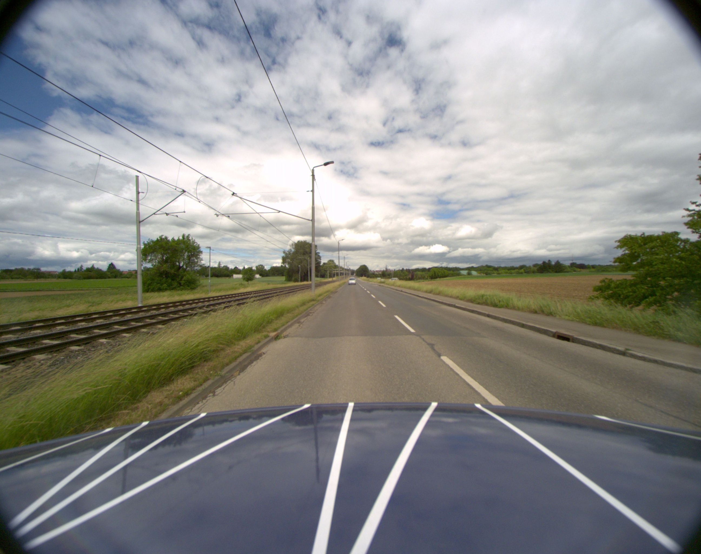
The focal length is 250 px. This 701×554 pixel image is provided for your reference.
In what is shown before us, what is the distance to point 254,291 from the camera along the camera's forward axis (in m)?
29.4

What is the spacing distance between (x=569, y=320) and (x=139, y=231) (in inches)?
913

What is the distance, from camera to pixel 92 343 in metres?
6.60

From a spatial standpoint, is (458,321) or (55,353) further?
(458,321)

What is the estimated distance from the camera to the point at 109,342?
7.10 m

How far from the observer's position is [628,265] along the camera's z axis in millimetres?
9444

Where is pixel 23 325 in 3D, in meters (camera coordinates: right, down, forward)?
(-14.23, 1.99, 10.67)

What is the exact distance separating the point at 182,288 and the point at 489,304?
37810 mm

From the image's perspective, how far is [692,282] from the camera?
910 cm

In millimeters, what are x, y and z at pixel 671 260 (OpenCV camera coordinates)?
(11037, -661, 8486)

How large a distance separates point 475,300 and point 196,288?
3652 centimetres

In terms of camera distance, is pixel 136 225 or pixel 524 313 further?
pixel 136 225

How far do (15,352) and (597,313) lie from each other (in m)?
16.2

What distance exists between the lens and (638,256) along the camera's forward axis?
1017 centimetres

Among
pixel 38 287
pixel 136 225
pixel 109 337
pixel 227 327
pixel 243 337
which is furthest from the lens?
pixel 38 287

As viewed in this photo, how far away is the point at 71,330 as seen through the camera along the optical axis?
870 centimetres

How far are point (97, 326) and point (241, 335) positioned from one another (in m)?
7.51

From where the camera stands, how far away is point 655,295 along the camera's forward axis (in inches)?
334

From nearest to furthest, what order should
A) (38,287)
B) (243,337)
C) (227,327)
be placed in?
(227,327), (243,337), (38,287)

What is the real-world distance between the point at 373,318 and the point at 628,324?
7431mm

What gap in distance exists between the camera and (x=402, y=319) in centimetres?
973

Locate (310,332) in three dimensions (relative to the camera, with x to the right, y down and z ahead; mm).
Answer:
(-1319, 1688, 7889)

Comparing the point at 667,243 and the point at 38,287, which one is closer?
the point at 667,243
